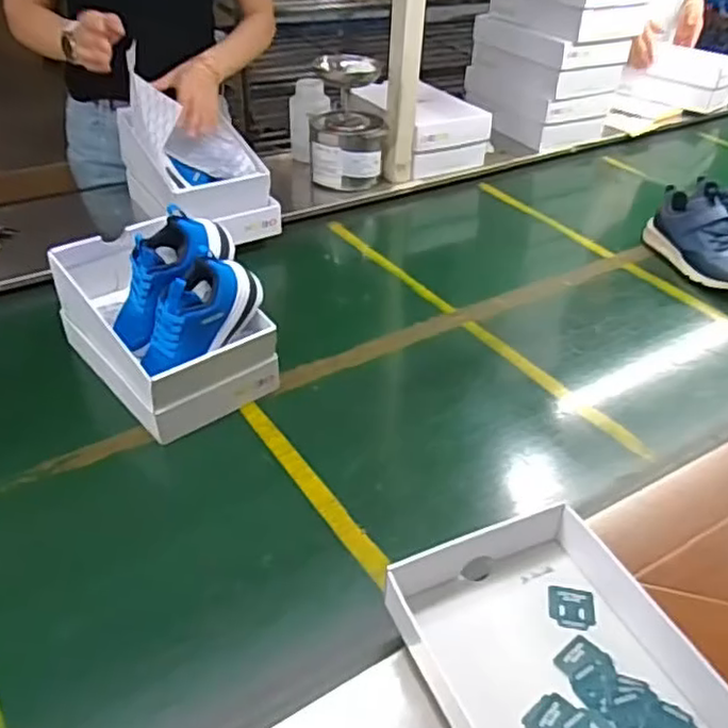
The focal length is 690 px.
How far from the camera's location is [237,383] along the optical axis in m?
0.834

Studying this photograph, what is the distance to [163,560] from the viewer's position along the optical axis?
0.675 metres

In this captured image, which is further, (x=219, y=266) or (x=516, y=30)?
(x=516, y=30)

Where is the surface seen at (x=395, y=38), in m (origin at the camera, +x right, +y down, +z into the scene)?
(0.055, -0.567, 1.208)

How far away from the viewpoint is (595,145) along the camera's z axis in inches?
62.65

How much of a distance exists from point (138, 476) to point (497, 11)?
130.3 cm

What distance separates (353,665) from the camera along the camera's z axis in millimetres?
601

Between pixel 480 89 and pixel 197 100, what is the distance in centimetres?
76.0

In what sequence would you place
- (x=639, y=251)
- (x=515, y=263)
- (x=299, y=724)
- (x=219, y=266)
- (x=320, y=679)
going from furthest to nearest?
1. (x=515, y=263)
2. (x=639, y=251)
3. (x=219, y=266)
4. (x=320, y=679)
5. (x=299, y=724)

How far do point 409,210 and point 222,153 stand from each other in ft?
1.344

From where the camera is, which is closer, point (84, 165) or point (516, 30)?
point (84, 165)

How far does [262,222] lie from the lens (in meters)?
1.145

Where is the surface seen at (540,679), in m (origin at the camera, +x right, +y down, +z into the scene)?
(0.141, 0.252, 0.554)

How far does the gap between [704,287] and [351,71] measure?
714 mm

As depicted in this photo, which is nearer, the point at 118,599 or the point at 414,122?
the point at 118,599

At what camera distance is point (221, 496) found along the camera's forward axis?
29.28 inches

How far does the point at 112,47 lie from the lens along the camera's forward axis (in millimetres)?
1019

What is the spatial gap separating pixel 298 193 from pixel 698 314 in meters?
0.843

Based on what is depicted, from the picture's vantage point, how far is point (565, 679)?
553 mm

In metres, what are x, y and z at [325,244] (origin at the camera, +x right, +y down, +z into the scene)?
(-0.077, -0.239, 1.381)

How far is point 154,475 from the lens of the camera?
76.5 cm

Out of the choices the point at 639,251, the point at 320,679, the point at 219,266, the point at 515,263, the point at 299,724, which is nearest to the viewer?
the point at 299,724

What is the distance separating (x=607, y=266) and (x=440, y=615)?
0.796 m
